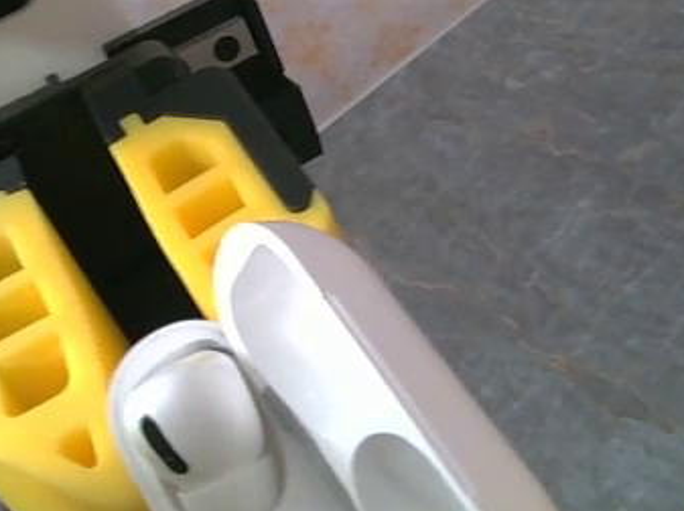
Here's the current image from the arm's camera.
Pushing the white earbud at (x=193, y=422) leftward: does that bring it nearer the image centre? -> no
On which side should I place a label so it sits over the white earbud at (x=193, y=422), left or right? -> left
